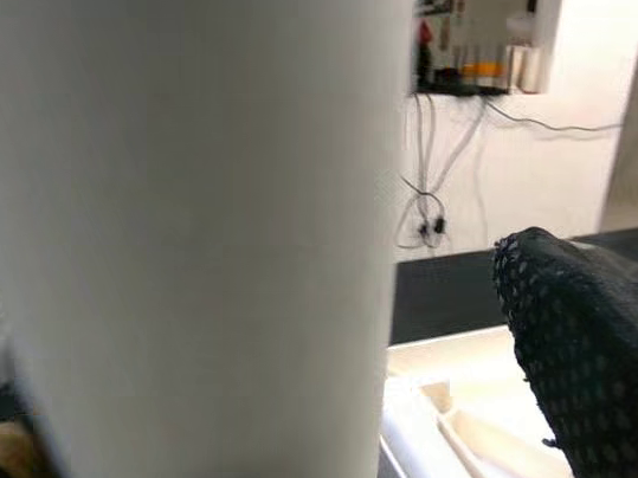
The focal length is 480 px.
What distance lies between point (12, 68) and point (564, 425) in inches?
3.25

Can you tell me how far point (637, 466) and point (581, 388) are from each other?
0.011 metres

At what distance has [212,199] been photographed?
0.036 metres

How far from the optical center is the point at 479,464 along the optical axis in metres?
0.317

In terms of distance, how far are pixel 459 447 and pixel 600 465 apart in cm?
28.5

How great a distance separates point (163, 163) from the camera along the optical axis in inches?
1.37

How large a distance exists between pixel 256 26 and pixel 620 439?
0.066 m

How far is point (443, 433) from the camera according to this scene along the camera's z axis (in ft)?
1.095

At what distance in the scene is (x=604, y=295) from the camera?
0.069m

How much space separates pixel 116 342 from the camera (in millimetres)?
42

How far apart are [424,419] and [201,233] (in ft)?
1.102

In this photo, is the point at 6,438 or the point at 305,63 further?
the point at 6,438

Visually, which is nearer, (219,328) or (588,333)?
(219,328)

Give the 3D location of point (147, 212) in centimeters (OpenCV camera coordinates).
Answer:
(-1.3, -0.2, 3.6)

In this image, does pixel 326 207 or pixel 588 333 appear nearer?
pixel 326 207

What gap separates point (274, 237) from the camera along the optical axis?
0.038 m

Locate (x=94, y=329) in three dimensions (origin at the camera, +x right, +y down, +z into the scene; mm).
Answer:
(-20, 8, 42)

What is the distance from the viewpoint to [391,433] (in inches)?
12.32

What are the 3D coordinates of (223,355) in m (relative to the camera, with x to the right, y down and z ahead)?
(-0.008, 0.010, 0.042)

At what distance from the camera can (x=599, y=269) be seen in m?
0.076

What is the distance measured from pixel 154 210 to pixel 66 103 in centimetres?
1.2
